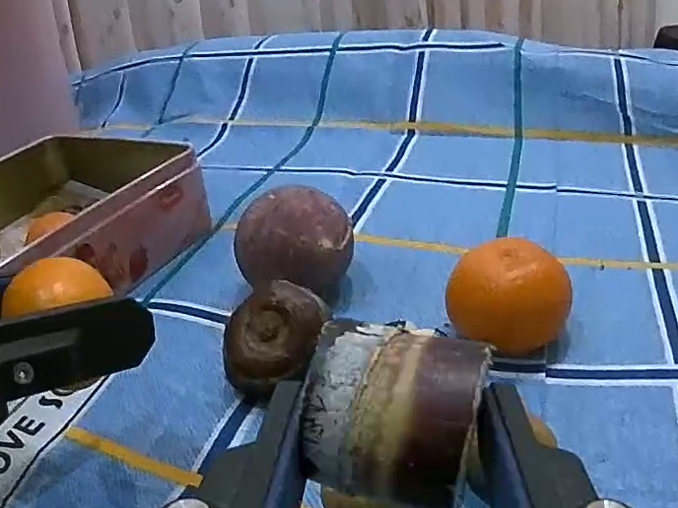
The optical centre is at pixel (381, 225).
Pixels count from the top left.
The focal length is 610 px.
Can you work out the 3D position of the stubby cut fruit chunk relative to the camera? Please use x right, y down, z forward and give the numbers in cm. [0.2, 2.9, 9.8]
